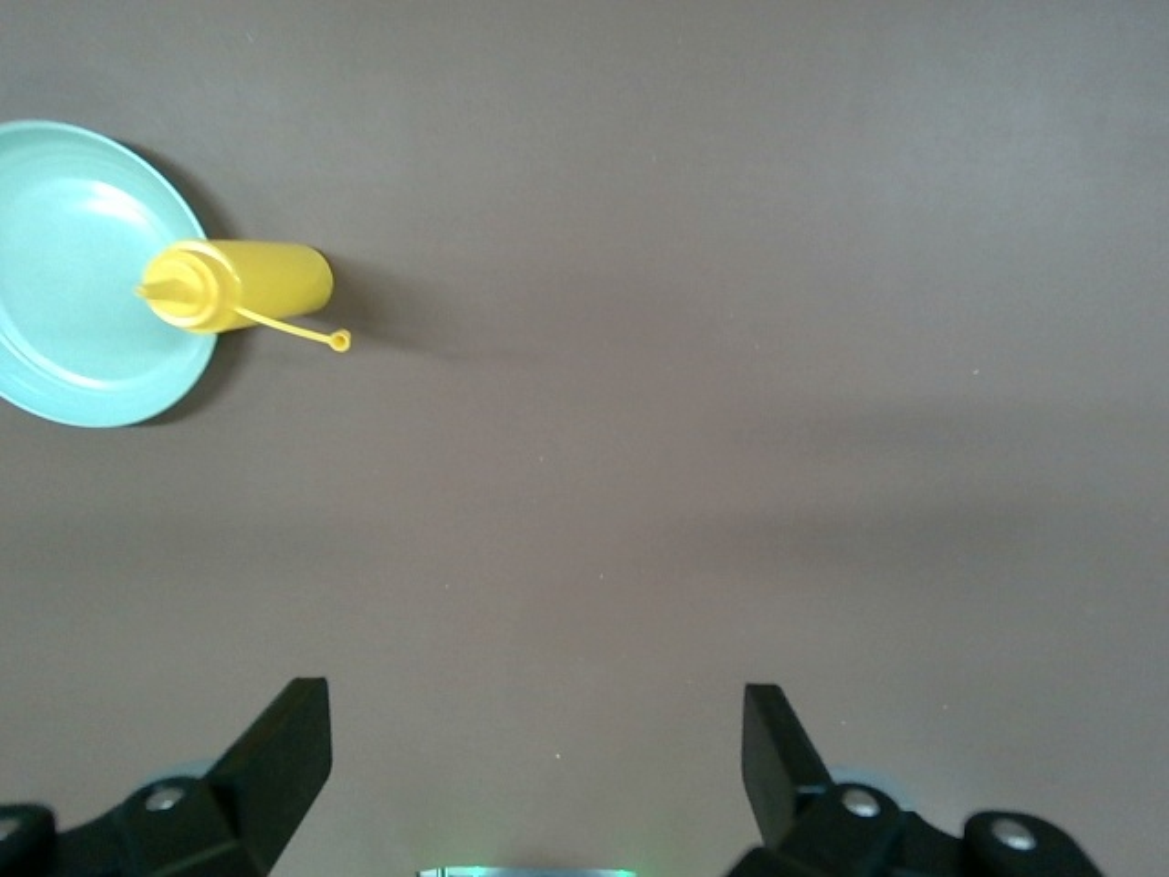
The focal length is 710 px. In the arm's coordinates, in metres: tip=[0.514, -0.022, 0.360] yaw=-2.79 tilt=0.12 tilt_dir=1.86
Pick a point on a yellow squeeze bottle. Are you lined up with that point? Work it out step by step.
Yellow squeeze bottle: pixel (201, 284)
Going straight down, the gripper lands at: (573, 407)
Error right in the picture ≈ -0.179 m
Error up in the picture ≈ 0.092 m
Picture right, in the arm's axes = (cos(yaw), sin(yaw)) = (cos(-2.79), sin(-2.79)) = (-0.939, -0.344)
Picture up, in the arm's axes = (-sin(yaw), cos(yaw)) = (0.344, -0.939)
Move = error right * picture right + error up * picture up = -0.179 * (-0.939, -0.344) + 0.092 * (0.344, -0.939) = (0.200, -0.025) m
Target = tip + move = (0.514, -0.022) + (0.200, -0.025) = (0.714, -0.047) m
Length of the move = sqrt(0.200^2 + (-0.025)^2) = 0.202 m
Lined up (within 0.02 m)? 0.202 >= 0.02, so no
